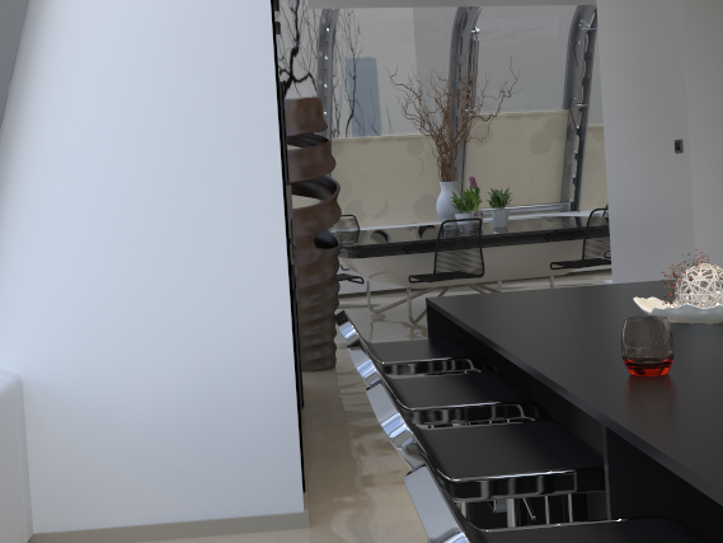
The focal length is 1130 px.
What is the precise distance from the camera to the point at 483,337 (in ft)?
9.02

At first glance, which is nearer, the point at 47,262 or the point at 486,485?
the point at 486,485

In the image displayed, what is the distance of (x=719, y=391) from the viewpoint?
6.29ft

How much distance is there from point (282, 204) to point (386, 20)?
325 inches

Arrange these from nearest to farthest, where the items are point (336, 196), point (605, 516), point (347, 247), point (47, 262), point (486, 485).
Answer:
point (486, 485)
point (605, 516)
point (47, 262)
point (336, 196)
point (347, 247)

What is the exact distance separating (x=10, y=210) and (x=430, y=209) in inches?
359

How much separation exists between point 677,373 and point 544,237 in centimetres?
719

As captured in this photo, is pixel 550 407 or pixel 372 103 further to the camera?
pixel 372 103

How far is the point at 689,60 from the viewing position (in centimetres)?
570

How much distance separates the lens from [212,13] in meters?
4.01

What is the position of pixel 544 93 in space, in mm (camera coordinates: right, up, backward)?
(2113, 2055, -12934)

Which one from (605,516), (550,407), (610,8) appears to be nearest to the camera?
(605,516)

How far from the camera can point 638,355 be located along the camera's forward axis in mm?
2071

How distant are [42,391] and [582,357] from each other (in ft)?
7.80

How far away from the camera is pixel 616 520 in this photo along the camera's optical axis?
1.63m

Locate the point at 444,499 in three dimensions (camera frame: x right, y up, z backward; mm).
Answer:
(100, -275, -1381)

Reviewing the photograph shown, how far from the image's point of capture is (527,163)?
43.0 feet

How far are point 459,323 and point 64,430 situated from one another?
5.68 ft

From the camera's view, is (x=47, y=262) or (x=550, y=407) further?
(x=47, y=262)

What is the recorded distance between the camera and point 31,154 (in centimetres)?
401

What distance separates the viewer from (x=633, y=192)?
671 cm

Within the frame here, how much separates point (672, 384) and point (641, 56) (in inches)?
186

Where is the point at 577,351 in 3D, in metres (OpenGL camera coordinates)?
(0.46, -0.17, -2.42)
